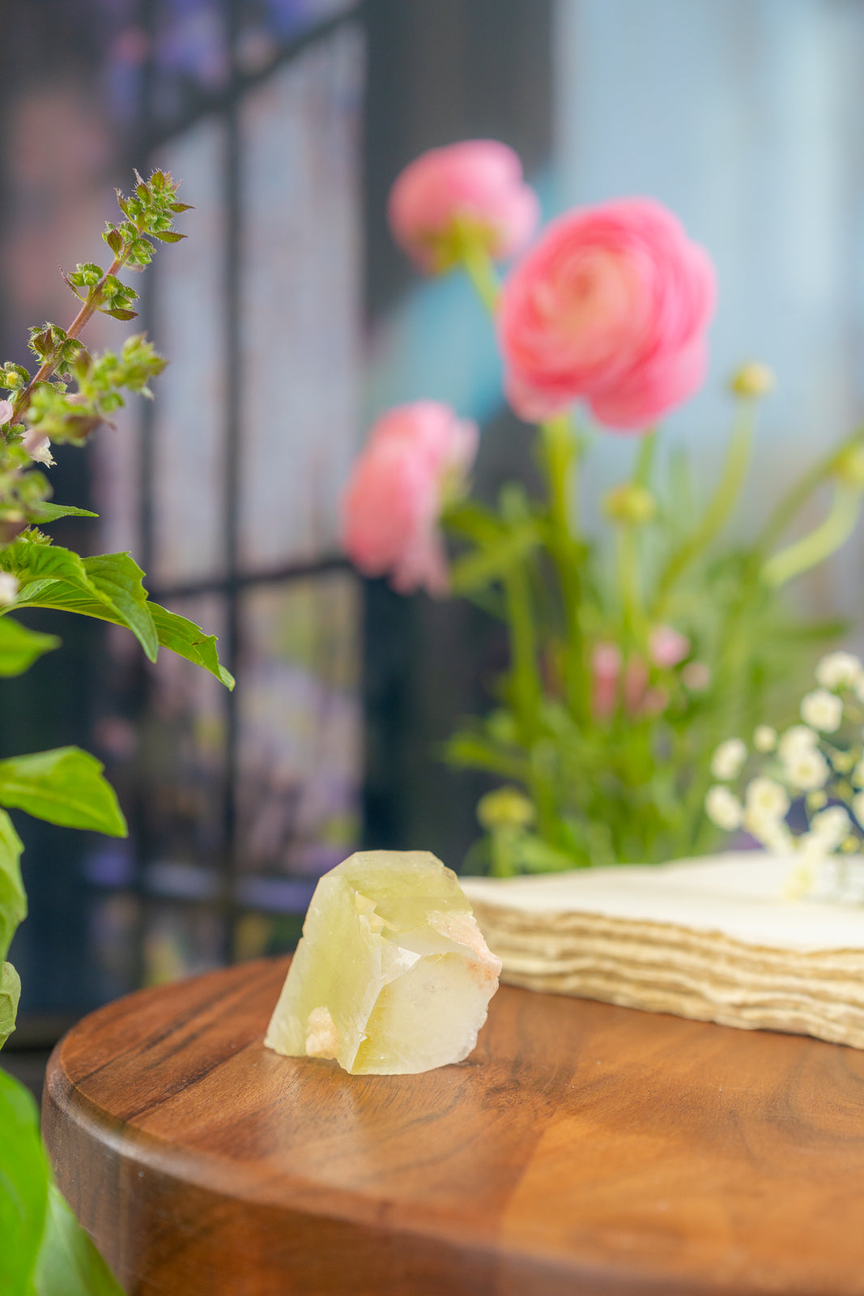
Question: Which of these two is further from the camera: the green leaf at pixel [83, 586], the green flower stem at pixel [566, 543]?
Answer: The green flower stem, it's more distant.

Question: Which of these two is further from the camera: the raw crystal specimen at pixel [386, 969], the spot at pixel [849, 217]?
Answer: The spot at pixel [849, 217], it's more distant.

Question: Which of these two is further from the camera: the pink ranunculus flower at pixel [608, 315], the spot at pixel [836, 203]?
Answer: The spot at pixel [836, 203], it's more distant.

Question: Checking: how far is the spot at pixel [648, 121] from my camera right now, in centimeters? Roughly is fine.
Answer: The spot at pixel [648, 121] sits about 65 centimeters away.

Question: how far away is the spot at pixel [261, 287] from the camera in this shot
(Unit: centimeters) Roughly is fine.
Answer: Roughly 61 centimeters from the viewpoint.

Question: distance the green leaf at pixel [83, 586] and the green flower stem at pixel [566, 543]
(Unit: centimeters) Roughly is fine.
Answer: Best guess: 28 centimeters.

